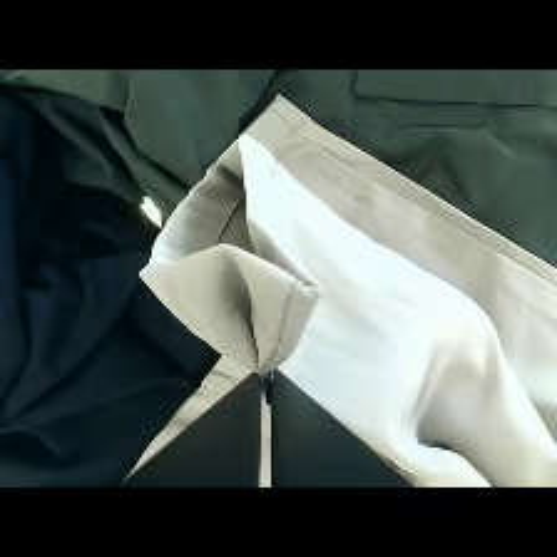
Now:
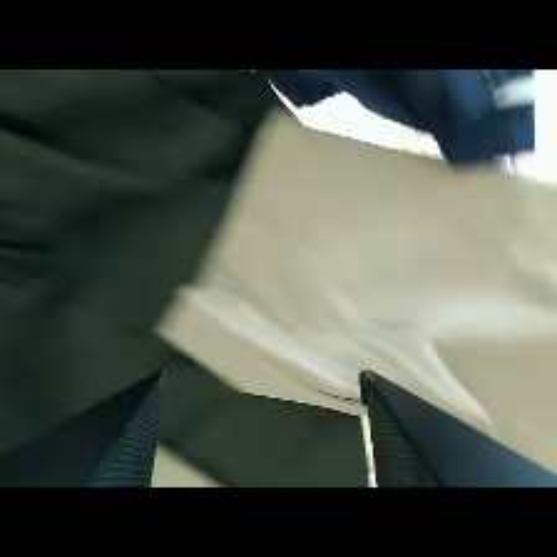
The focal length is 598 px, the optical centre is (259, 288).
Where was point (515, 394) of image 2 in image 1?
out of view
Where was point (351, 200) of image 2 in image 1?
out of view
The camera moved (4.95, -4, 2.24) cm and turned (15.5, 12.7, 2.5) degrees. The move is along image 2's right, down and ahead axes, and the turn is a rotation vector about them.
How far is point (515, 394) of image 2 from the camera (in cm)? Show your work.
In image 1: out of view, so can't triangulate
Depth ≈ 34.1 cm
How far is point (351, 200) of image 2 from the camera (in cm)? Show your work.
In image 1: out of view, so can't triangulate
Depth ≈ 36.0 cm
